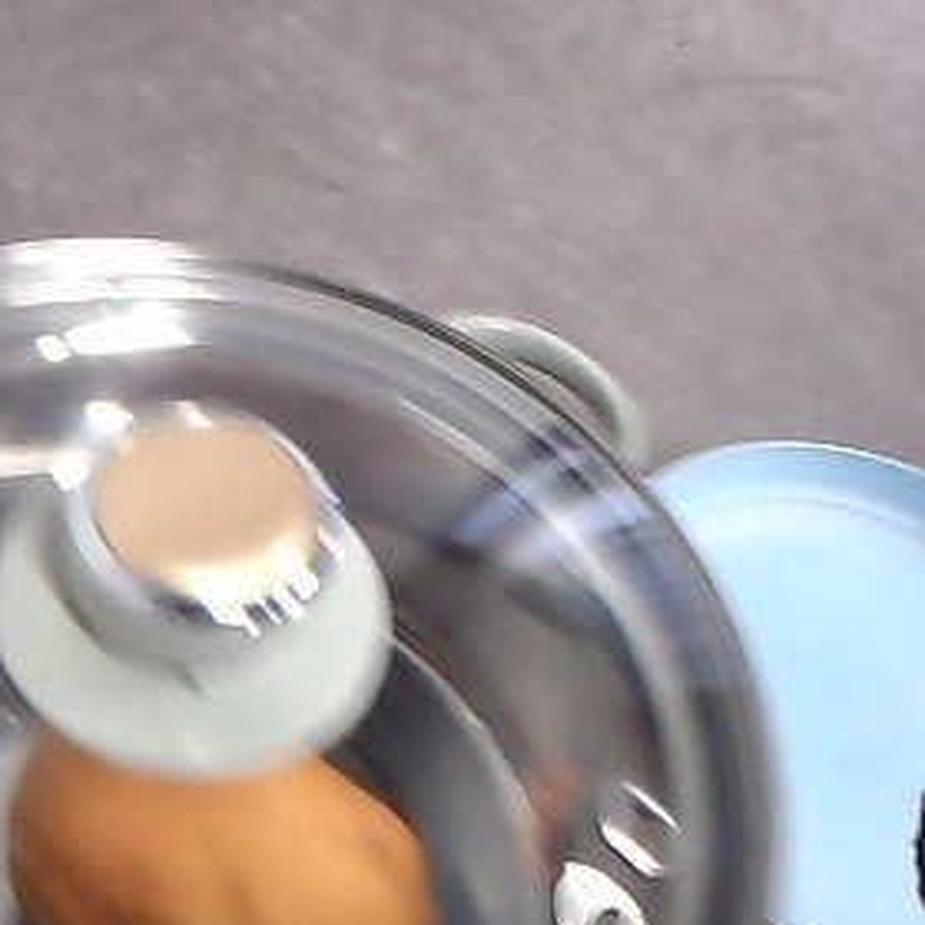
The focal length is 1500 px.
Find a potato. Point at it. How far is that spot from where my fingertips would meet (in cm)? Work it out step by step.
Where the fingertips would meet: at (421, 826), depth ≈ 13.3 cm
Potato: at (217, 886), depth ≈ 31.0 cm
Ahead = object depth - fingertip depth = 31.0 - 13.3 = 17.7 cm
Right of the fingertips ≈ -4.2 cm
Down from the fingertips ≈ 4.8 cm
Distance = √(ahead² + right² + down²) = √(17.7² + (-4.2)² + 4.8²) = 18.8 cm
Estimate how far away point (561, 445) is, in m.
0.369
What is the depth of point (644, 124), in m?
0.696
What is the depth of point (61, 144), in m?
0.605
